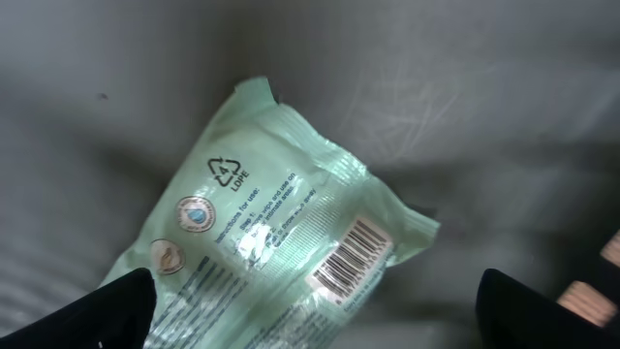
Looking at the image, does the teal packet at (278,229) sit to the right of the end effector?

no

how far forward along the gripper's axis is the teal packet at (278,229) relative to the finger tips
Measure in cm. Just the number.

1.6

